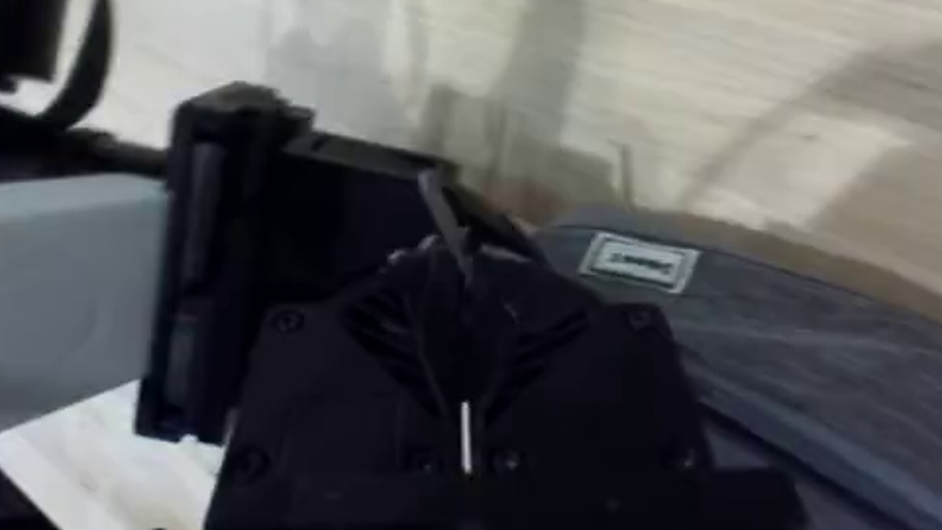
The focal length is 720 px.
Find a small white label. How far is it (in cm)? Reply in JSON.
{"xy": [630, 260], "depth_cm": 25.1}
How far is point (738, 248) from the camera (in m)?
0.276
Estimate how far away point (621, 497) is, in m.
0.100
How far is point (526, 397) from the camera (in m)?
0.124
